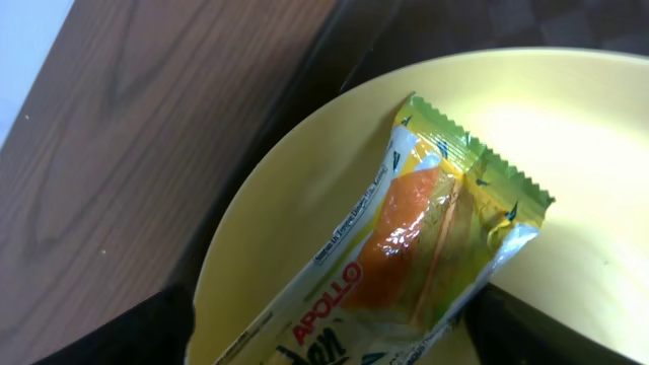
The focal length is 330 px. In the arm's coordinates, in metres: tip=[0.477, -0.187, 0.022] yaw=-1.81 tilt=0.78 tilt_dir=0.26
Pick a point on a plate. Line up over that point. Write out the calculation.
Plate: pixel (551, 102)
Where the gripper would land: (338, 295)
Offset right in the picture ≈ 0.064 m
Offset up in the picture ≈ 0.054 m
Picture right, in the arm's axes = (cos(yaw), sin(yaw)) = (cos(-1.81), sin(-1.81)) = (-0.237, -0.972)
Picture up, in the arm's axes = (-sin(yaw), cos(yaw)) = (0.972, -0.237)
Move = offset right × picture right + offset up × picture up = 0.064 × (-0.237, -0.972) + 0.054 × (0.972, -0.237) = (0.037, -0.075) m
Goal = tip + move = (0.477, -0.187) + (0.037, -0.075) = (0.514, -0.262) m
Length of the move = √(0.037² + (-0.075)²) = 0.084 m
Lined up already (within 0.02 m)? 0.084 ≥ 0.02, so no
